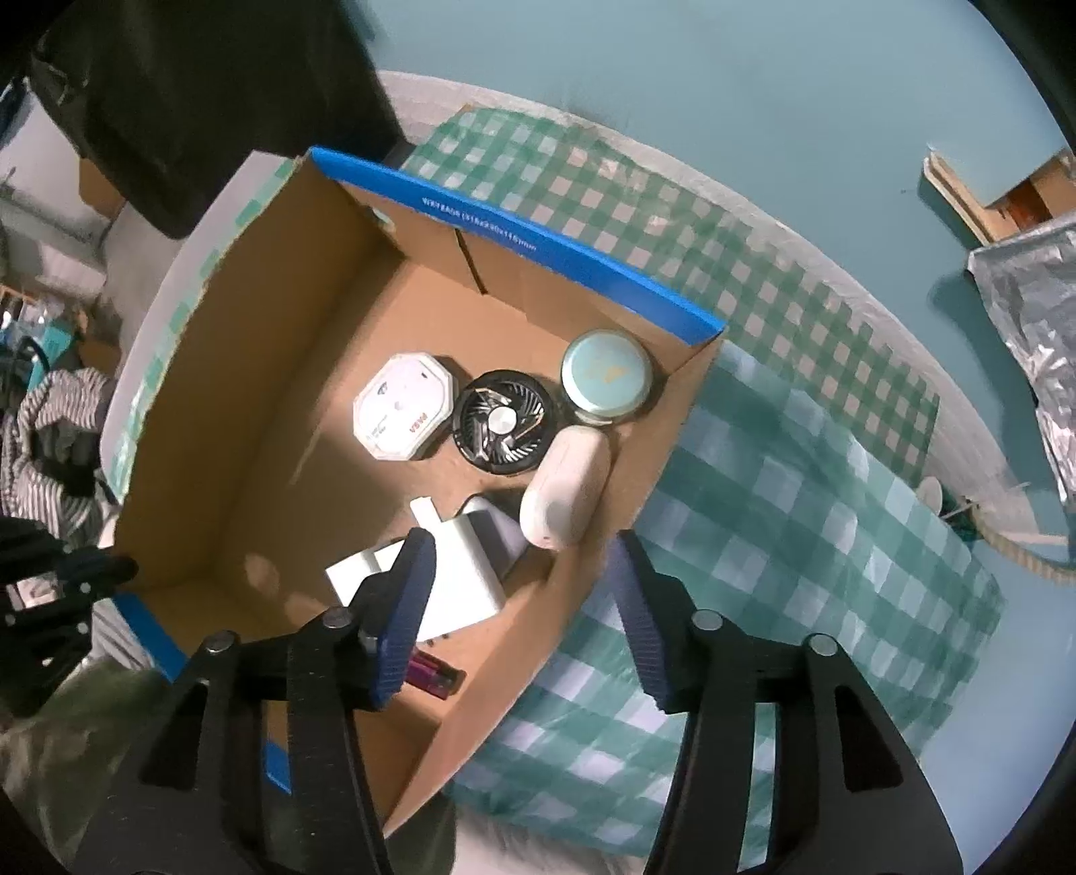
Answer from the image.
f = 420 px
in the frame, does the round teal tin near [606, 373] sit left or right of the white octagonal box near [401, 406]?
right
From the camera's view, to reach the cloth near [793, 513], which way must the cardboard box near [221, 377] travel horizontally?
right
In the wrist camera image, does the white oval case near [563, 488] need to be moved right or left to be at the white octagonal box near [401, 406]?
left
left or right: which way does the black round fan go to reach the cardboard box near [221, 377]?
left
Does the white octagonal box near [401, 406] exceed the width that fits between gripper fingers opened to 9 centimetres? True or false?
false
